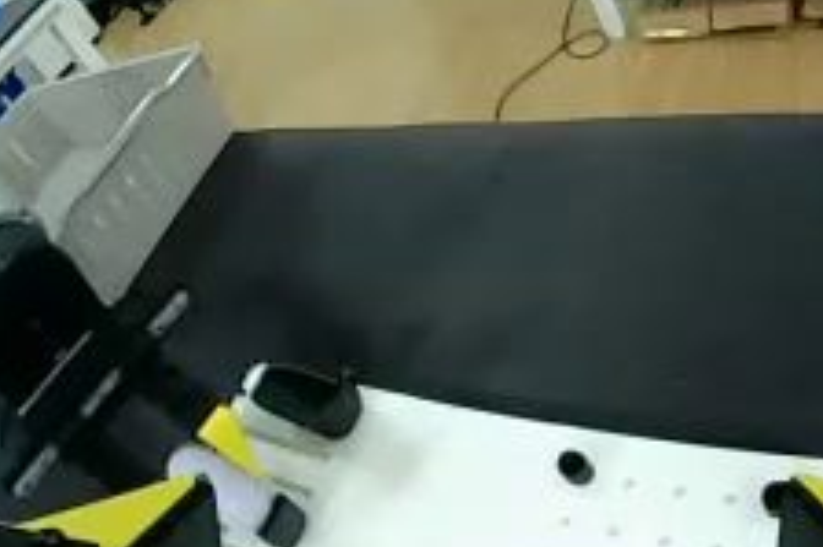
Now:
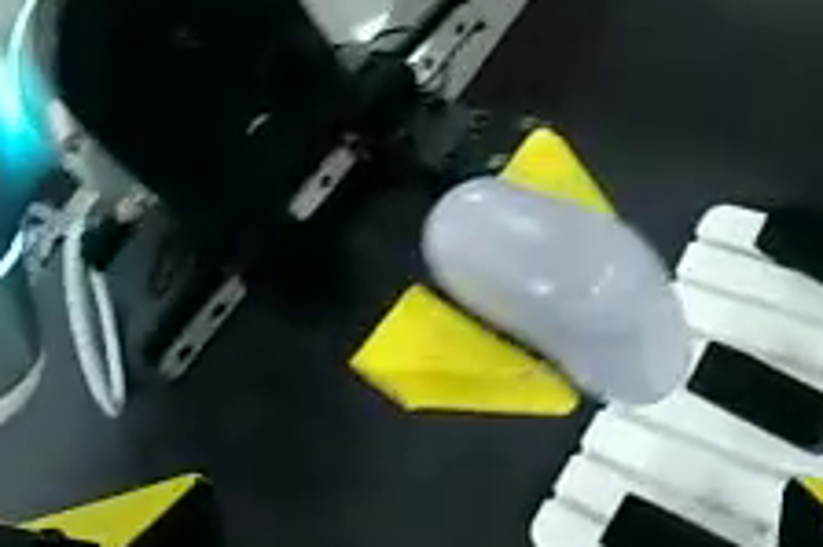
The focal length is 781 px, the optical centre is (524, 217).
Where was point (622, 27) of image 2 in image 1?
[242, 216]
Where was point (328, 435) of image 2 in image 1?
out of view
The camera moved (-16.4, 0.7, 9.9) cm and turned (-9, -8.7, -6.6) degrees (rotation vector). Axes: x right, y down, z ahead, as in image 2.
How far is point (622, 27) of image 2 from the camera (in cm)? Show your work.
In image 1: (242, 216)
Lens distortion: too large to triangulate
Estimated depth ~ 43.0 cm
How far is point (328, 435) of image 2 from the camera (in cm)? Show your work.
In image 1: out of view, so can't triangulate
Estimated depth ~ 33.8 cm
